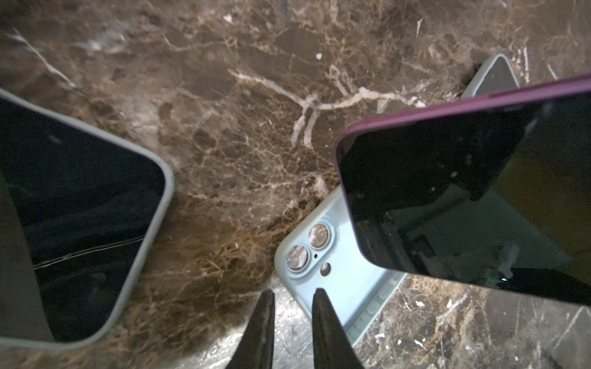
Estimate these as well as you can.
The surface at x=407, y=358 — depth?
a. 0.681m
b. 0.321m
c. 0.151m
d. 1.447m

c.

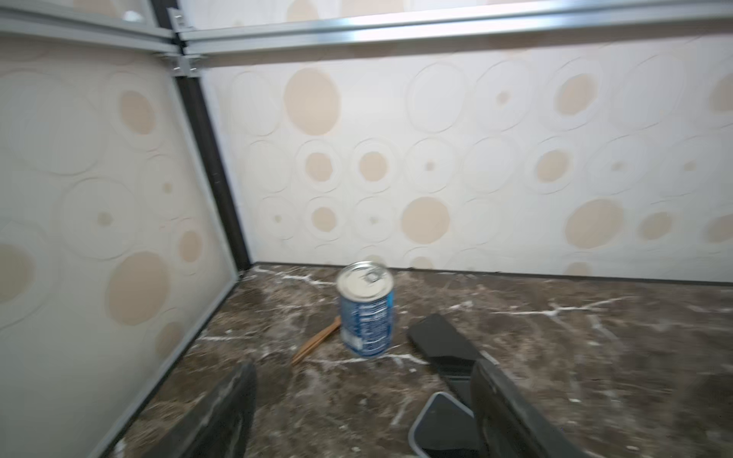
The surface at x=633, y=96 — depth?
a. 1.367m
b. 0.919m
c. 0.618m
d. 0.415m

d.

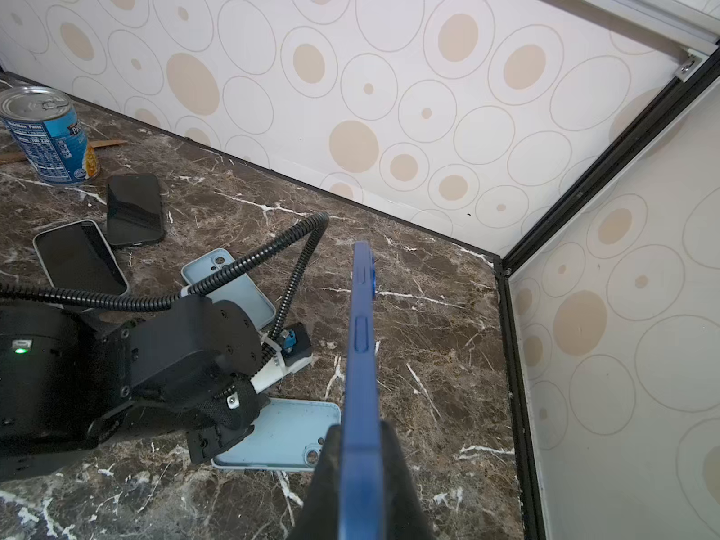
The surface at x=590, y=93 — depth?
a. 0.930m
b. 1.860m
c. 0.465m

c.

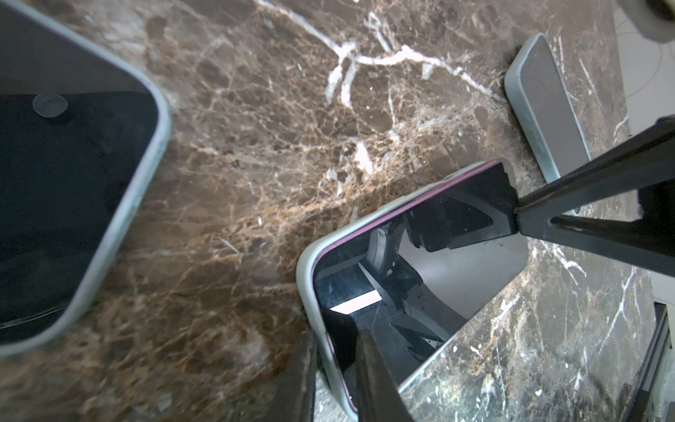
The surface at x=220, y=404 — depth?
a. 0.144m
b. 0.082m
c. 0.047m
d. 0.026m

b.

